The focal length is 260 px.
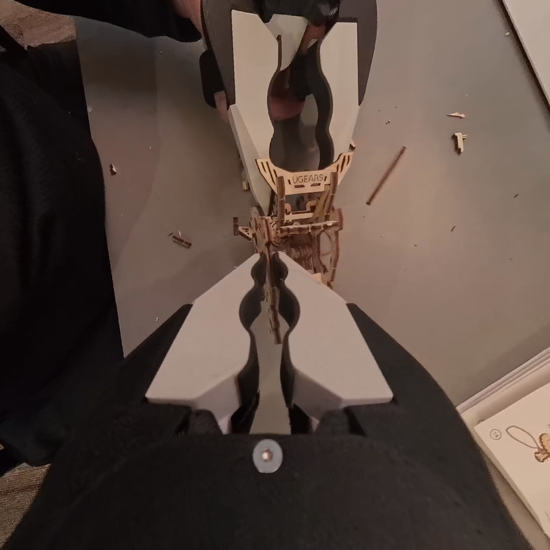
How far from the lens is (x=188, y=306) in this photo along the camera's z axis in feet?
0.305

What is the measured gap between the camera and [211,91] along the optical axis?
0.543 feet

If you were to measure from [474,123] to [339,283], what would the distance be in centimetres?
16.8

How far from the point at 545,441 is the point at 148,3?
0.415 m

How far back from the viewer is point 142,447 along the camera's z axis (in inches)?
2.07

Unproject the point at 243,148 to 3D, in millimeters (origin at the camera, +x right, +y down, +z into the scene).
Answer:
(-20, -75, 153)

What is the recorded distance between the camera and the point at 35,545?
4.0cm

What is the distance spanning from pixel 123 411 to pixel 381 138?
0.252m

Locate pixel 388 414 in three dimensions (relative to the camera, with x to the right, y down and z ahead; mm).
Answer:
(27, 33, 60)

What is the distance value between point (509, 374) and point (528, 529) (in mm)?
99

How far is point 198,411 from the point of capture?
59mm

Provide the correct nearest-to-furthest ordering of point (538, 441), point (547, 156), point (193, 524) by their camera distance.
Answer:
point (193, 524) → point (538, 441) → point (547, 156)

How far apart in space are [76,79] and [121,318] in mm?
272

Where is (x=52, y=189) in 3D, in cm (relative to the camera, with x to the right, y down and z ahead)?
(-17.3, -6.6, 19.6)

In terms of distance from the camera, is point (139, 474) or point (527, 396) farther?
point (527, 396)

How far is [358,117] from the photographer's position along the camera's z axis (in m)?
0.226

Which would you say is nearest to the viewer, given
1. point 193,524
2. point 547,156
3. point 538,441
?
point 193,524

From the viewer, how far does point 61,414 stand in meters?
0.248

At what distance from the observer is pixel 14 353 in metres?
0.188

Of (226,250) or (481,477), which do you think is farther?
(226,250)

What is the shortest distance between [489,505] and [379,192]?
0.677 feet

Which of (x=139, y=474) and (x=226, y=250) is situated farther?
(x=226, y=250)

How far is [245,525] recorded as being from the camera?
4.0 centimetres
